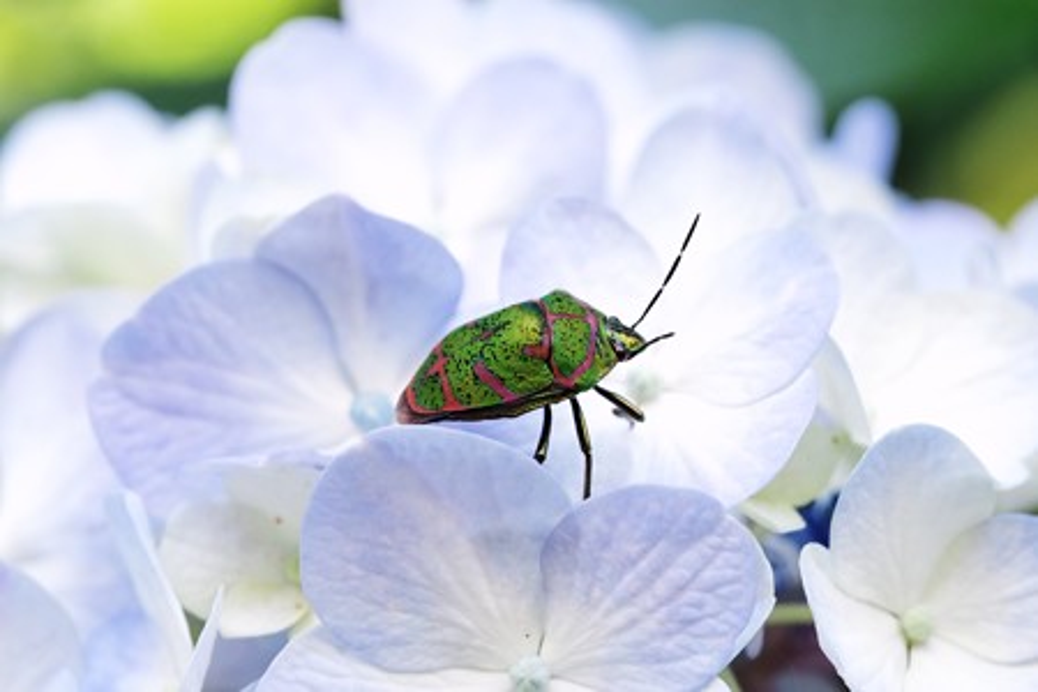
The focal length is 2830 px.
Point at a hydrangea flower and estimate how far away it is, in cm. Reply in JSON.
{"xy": [273, 347], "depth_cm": 21.3}
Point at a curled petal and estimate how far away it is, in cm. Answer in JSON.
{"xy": [430, 550], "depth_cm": 19.1}
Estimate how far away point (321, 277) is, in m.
0.213
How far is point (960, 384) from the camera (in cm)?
21.8
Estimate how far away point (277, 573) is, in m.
0.208
